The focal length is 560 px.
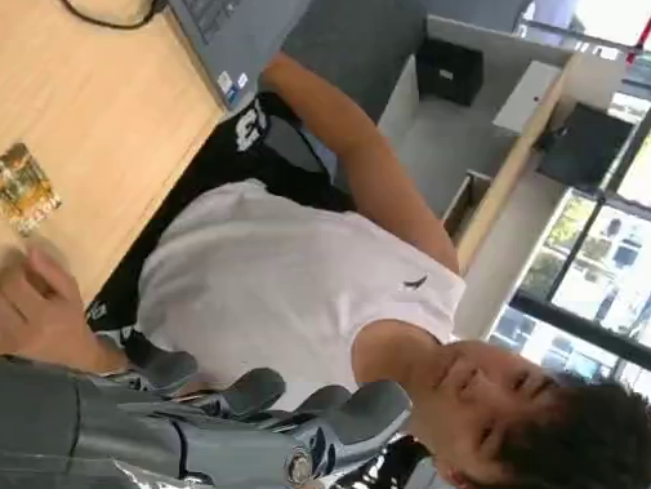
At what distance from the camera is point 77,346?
519mm

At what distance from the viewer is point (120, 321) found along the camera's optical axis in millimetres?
937

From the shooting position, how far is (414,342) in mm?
750

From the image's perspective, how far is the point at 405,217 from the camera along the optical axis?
2.992 feet

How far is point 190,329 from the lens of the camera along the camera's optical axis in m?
0.828

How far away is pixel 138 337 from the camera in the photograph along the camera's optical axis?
937 mm

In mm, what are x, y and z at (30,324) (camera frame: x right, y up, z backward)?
(-269, -73, -473)

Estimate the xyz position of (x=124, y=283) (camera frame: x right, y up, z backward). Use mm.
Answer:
(-341, -65, -905)

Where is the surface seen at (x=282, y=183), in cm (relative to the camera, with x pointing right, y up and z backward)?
(-9.0, 12.3, -114.6)

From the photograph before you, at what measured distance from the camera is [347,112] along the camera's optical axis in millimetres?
935

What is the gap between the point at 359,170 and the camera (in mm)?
943

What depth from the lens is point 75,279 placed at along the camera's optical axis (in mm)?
574
